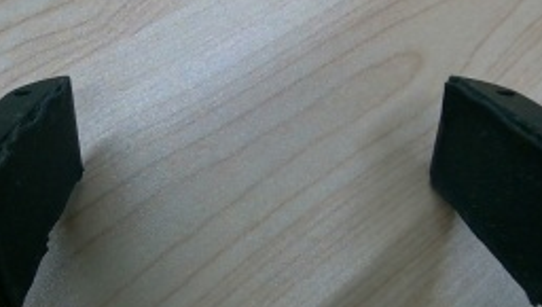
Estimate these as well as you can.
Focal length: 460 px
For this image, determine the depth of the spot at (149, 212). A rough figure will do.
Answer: About 10 cm from the camera.
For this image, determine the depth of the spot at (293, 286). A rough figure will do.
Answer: About 10 cm from the camera.
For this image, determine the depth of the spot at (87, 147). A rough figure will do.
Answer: About 10 cm from the camera.
